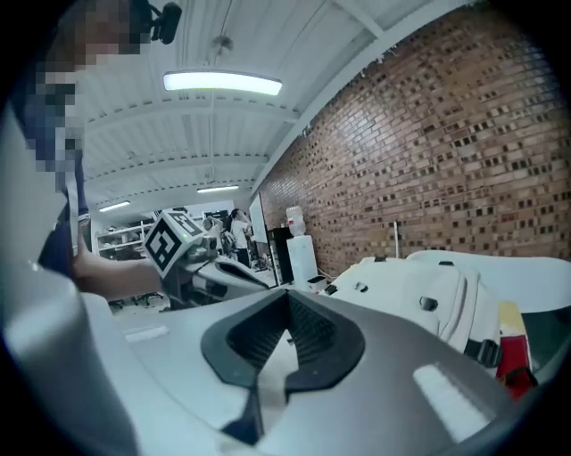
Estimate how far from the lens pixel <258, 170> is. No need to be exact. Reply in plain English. It's roughly 386 cm from the lens.
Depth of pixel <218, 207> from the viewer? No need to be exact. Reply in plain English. About 427 cm from the camera.
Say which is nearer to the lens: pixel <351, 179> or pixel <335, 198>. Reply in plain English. It's pixel <351, 179>.
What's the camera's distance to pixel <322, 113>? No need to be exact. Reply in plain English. It's about 142 cm away.
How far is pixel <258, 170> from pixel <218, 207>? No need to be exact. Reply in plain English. I get 189 cm.
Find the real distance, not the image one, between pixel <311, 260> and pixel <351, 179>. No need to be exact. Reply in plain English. ~121 cm
